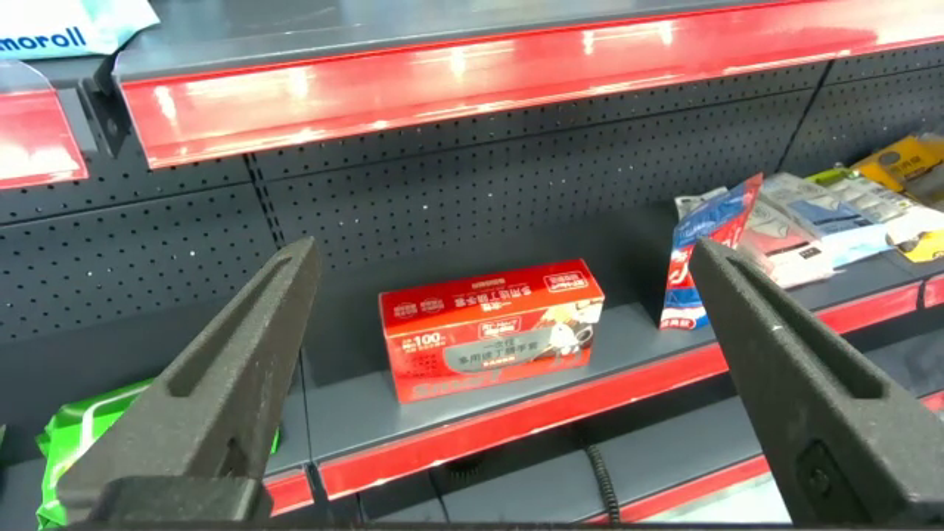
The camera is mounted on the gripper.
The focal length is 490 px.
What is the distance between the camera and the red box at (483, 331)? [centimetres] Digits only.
51.5
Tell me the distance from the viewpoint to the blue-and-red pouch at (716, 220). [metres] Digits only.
0.573
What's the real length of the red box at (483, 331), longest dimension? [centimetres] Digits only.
23.4
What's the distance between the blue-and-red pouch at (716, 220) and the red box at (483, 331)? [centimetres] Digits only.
30.8
